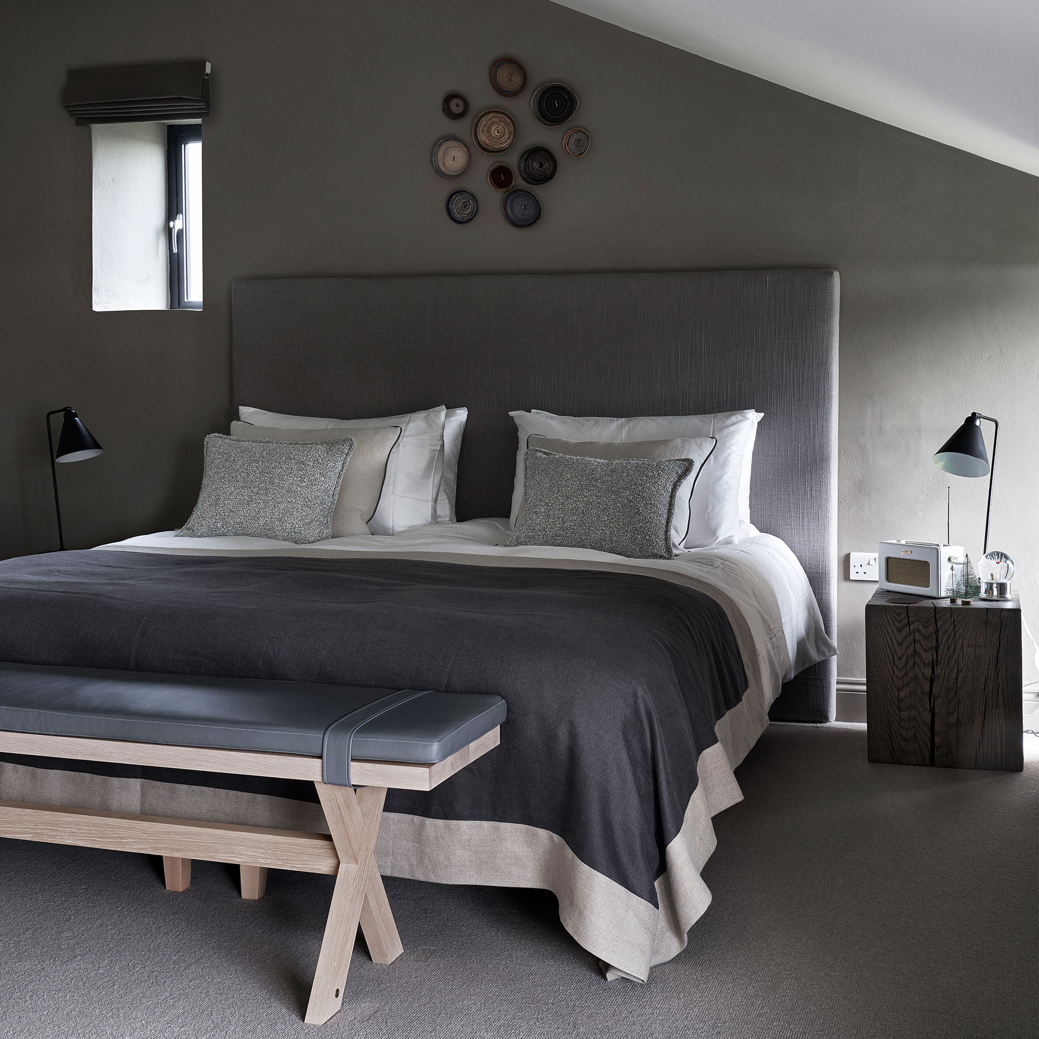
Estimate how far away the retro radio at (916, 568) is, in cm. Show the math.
Edge pixels: (878, 551), (964, 559)
True size ≈ 26.7 cm
Size in pixels = √((964 − 878)² + (559 − 551)²) = 86 px
Focal length ≈ 1040 px
Distance = focal length × true size ÷ size in pixels = 1040 × 26.7 ÷ 86 = 322.9 cm
